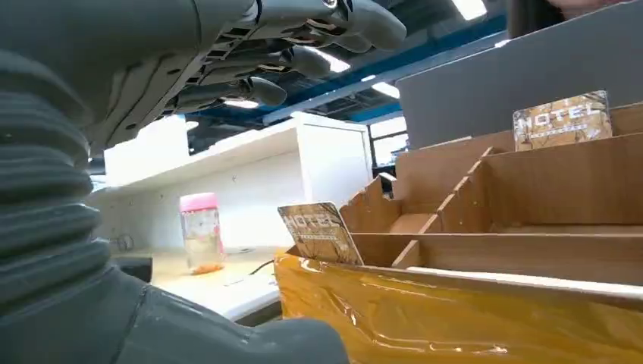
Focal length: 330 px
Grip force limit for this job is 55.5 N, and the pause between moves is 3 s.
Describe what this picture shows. A grey robotic hand is raised beside a divided cardboard box holding cards marked HOTEL, with a pink-lidded jar on a white desk behind it.
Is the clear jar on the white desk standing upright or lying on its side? The jar is standing upright.
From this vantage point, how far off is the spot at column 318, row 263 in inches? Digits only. 7.5
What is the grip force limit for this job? 55.5 N
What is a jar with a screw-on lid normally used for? Storing food or small items
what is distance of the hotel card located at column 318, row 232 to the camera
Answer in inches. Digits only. 7.2
